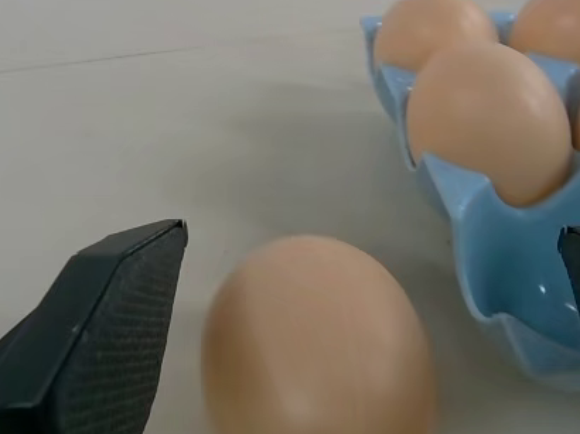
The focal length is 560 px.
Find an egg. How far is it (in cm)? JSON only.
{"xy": [319, 385], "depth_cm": 8.7}
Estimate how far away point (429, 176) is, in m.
0.136
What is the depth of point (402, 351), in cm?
9.6
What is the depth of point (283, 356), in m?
0.088
